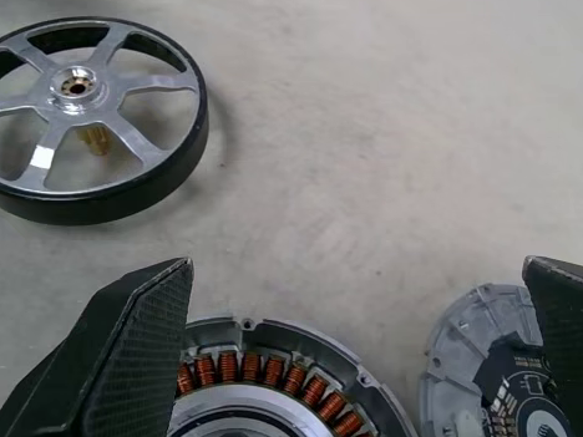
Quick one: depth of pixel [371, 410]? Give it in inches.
About 5.1 in from the camera.
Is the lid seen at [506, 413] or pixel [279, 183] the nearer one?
That would be the lid seen at [506, 413].
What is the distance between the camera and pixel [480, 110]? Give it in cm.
Looks like 21.7 cm.
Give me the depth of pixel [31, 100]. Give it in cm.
That's 16.0 cm.
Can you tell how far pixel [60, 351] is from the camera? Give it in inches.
2.5 in or so.
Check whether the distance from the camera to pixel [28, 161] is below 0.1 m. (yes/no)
No
